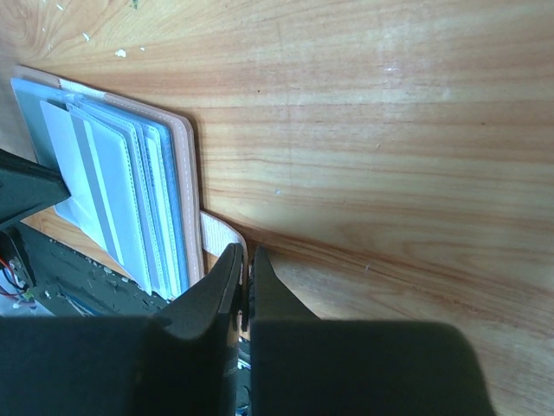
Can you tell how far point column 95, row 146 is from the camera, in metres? 0.171 metres
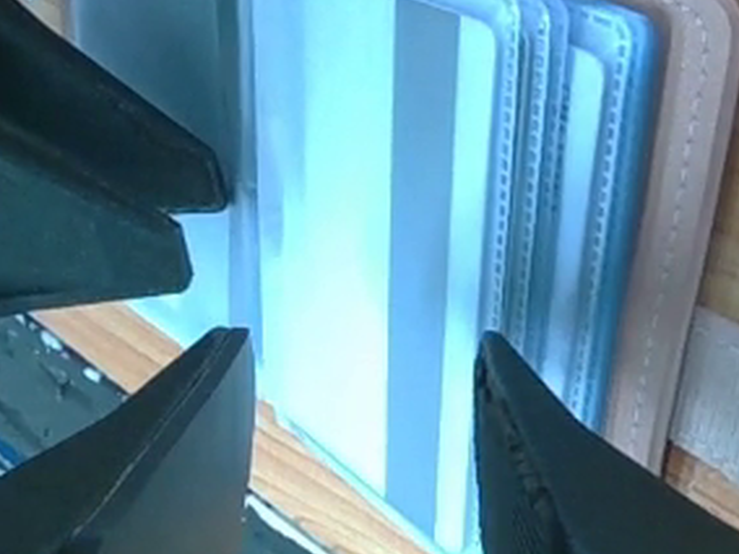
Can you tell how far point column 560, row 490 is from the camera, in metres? 0.091 metres
